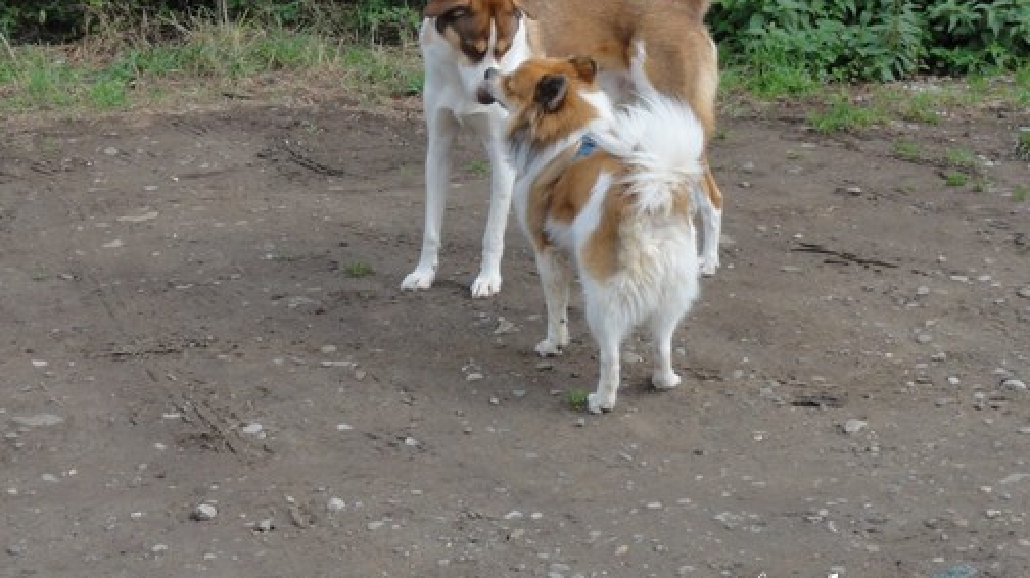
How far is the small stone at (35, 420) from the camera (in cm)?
503.1
